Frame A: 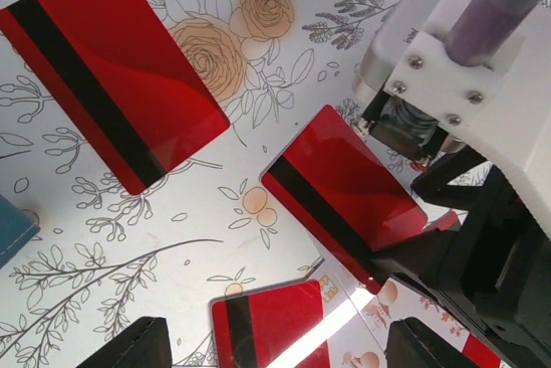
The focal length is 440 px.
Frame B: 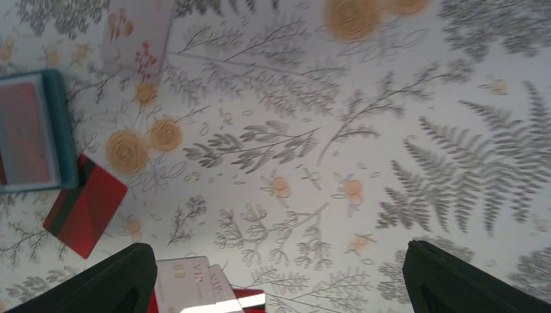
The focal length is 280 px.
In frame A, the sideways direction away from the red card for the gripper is right.
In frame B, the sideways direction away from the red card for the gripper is right.
